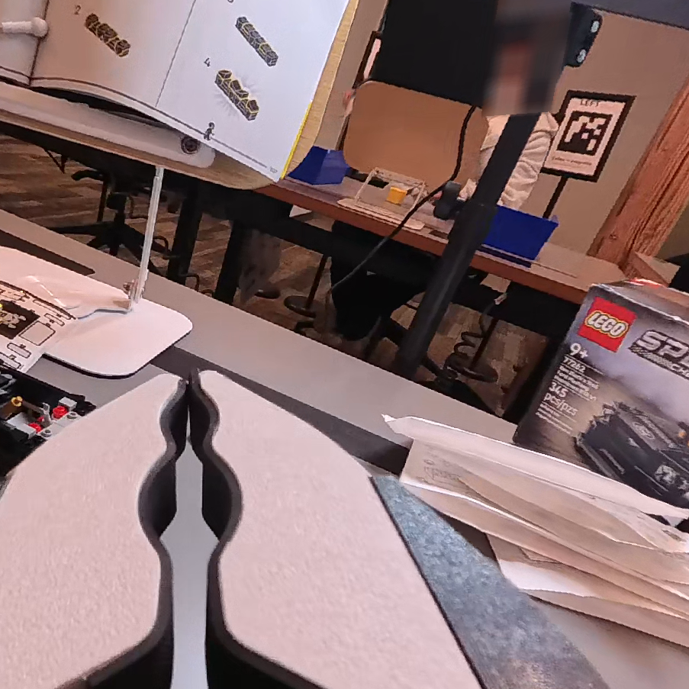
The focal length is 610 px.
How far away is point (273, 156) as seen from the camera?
1.325ft

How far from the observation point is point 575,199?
11.665 feet

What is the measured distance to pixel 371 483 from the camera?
0.10m

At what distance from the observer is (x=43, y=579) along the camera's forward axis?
0.222 feet

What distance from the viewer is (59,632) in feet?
0.20

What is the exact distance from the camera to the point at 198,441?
0.375ft
